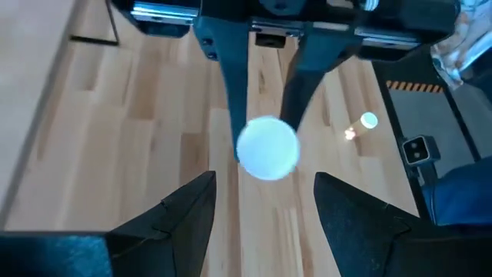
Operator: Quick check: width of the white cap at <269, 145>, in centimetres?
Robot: The white cap at <269, 145>: about 2.5 centimetres.
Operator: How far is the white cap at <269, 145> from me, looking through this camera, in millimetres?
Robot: It's about 102 millimetres away.
